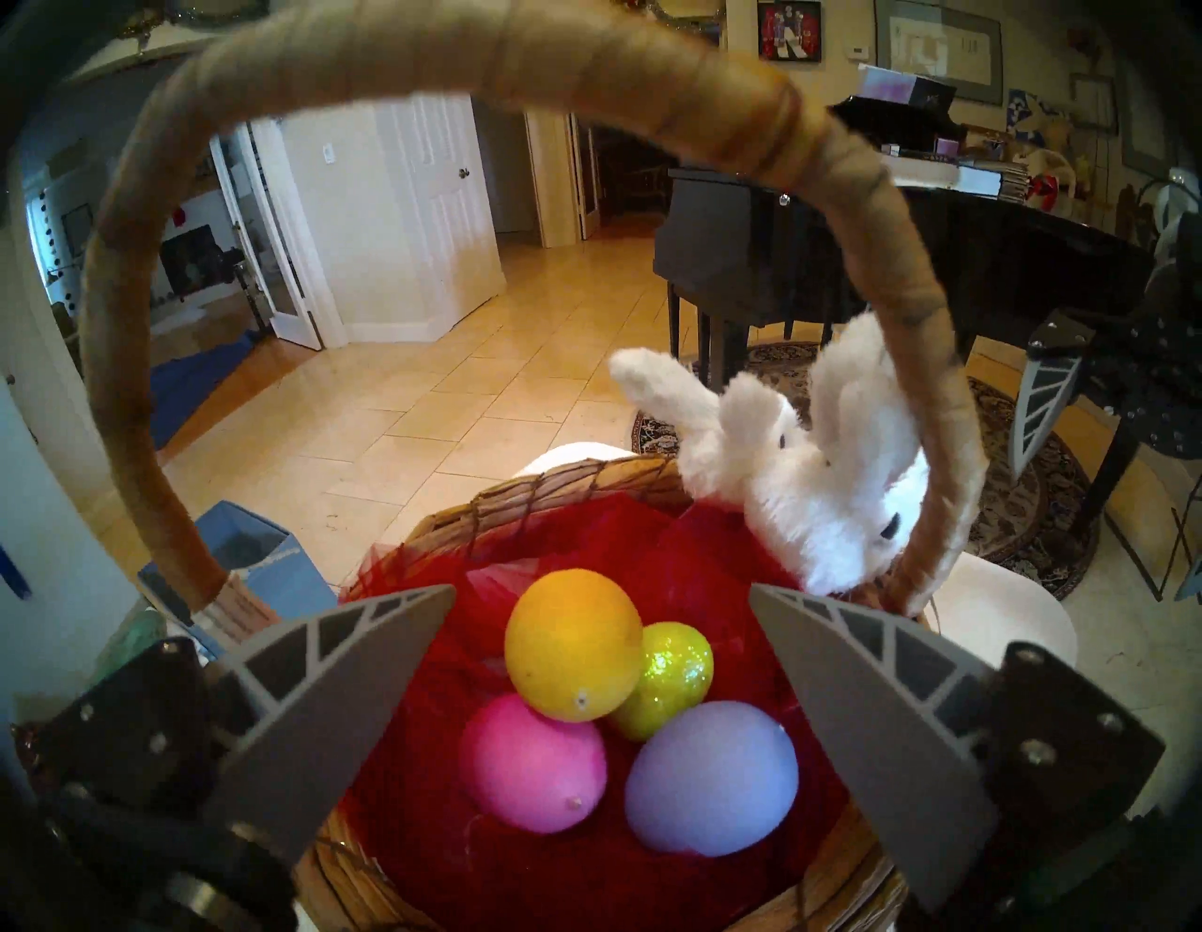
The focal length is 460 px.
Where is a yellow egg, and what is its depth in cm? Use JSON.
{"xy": [574, 635], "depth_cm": 11.2}
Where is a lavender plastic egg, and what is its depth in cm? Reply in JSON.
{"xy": [711, 784], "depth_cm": 9.5}
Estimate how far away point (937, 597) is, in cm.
28.6
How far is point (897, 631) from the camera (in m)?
0.078
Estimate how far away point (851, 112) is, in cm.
104.3
